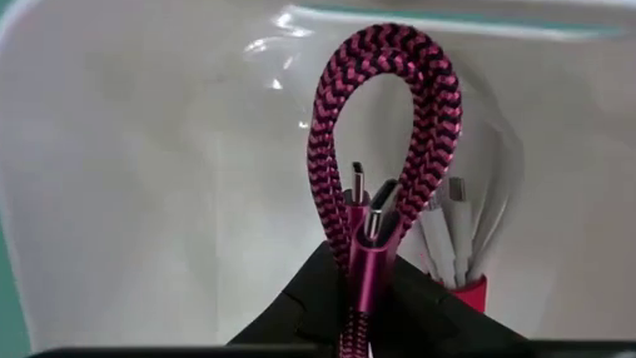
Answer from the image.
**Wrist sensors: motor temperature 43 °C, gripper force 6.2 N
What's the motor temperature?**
43 °C

**Give me the depth of the surface at (53, 83). I need it in inches. Just the number.**
5.8

**At what distance from the camera does the white bin at pixel (148, 185) appear (inches)? Just the number.**
6.1

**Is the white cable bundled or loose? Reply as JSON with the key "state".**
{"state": "bundled"}

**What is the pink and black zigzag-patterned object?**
A braided USB-C cable

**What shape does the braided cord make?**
It makes a tall, narrow loop, like an upside-down teardrop.

**How far away does the surface at (535, 23) sit from the point where this was shot (inches)? Just the number.**
4.8

